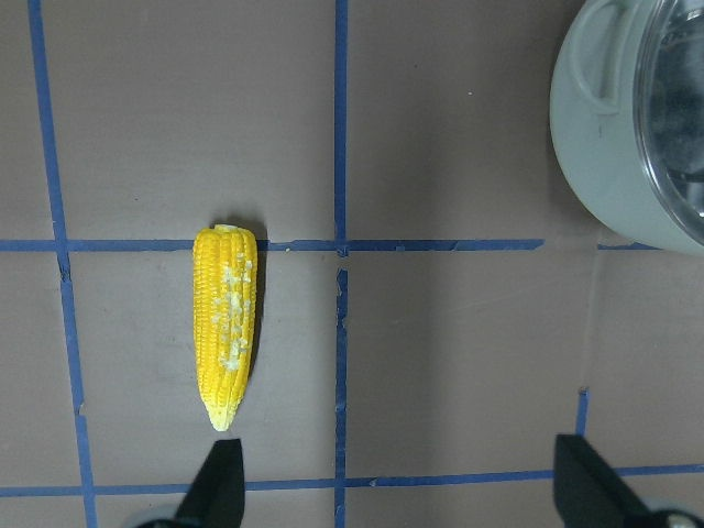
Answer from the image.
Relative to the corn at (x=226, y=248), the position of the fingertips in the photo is lower.
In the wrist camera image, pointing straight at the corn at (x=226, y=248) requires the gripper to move up.
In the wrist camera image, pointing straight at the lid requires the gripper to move up.
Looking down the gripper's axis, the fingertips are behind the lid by 19.9 cm.
